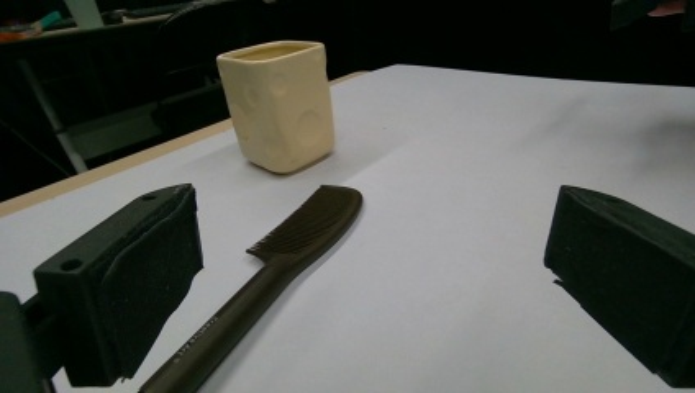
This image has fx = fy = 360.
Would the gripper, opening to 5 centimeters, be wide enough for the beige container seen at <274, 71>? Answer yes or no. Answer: no
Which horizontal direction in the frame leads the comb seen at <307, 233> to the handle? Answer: left
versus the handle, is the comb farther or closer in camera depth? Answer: farther
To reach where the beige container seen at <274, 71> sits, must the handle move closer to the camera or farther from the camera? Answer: farther
